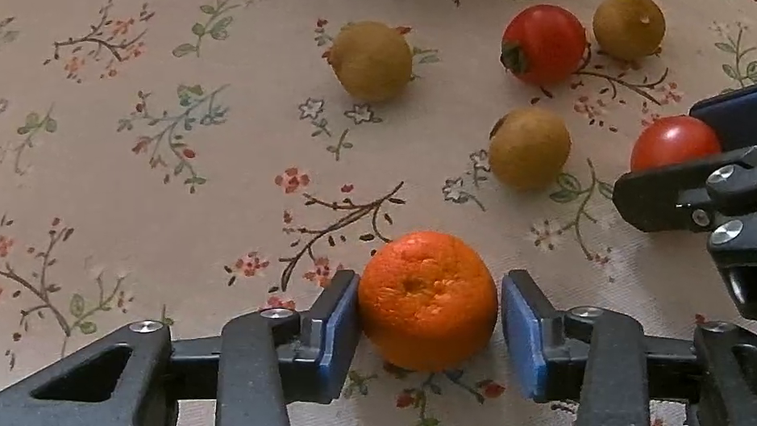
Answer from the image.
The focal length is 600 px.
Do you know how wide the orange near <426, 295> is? Approximately 0.03 m.
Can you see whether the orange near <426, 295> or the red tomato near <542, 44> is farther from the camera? The red tomato is further away.
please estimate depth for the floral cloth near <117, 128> Its depth is about 0.21 m.
